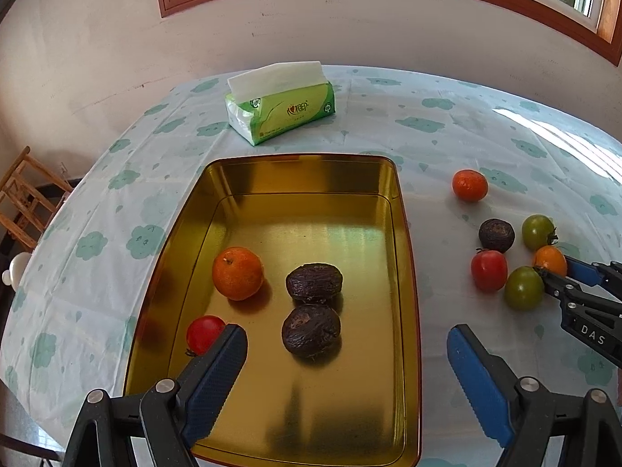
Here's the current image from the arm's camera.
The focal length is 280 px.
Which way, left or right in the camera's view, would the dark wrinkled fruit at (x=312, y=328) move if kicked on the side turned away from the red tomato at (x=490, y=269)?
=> right
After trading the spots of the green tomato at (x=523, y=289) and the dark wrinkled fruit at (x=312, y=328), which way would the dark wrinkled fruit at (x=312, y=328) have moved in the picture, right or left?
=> right
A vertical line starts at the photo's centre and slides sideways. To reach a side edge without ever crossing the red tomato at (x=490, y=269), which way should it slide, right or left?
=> left
